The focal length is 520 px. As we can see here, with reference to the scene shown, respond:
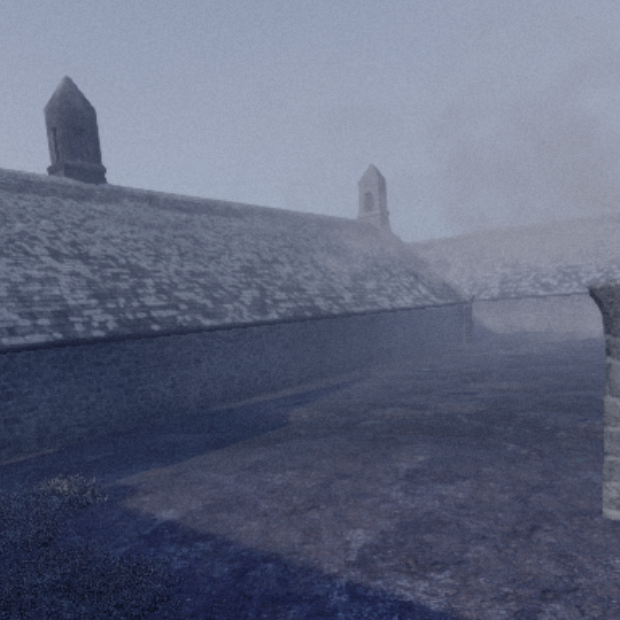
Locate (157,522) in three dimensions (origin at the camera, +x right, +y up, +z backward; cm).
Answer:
(-250, -347, -789)

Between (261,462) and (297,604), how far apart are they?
560cm

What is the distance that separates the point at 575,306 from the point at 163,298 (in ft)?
111

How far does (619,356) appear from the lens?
7110 millimetres

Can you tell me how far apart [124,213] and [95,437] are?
35.5ft

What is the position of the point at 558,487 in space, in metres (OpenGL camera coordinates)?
(4.17, -3.00, -8.52)

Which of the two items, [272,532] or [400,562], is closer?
[400,562]

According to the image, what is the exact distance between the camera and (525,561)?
610 centimetres

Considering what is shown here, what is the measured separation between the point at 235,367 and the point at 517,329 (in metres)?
31.1

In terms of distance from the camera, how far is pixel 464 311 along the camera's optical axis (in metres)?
35.8

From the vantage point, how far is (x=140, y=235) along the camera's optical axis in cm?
2098

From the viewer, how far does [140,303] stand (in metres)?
17.0

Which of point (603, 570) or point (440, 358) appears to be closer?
point (603, 570)

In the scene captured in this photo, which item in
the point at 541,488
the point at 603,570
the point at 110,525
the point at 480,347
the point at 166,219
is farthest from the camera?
the point at 480,347

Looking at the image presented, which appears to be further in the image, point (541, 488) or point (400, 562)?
point (541, 488)

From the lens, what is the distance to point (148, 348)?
52.9 ft

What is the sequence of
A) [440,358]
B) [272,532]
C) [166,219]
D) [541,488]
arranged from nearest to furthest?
1. [272,532]
2. [541,488]
3. [166,219]
4. [440,358]

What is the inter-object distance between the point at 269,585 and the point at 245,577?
39 cm

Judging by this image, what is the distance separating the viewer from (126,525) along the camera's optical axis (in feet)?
25.7

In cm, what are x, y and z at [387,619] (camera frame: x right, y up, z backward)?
(81, -324, -503)

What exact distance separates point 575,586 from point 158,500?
6718 millimetres

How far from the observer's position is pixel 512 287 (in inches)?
1731

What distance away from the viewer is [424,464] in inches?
399
